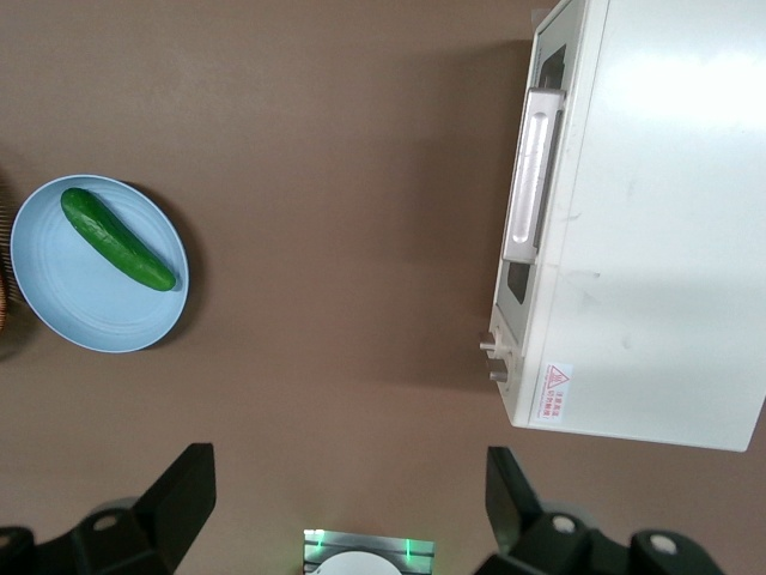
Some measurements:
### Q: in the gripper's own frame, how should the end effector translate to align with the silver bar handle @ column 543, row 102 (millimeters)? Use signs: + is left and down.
-124, -166

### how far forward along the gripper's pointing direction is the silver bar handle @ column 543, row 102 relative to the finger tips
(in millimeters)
209

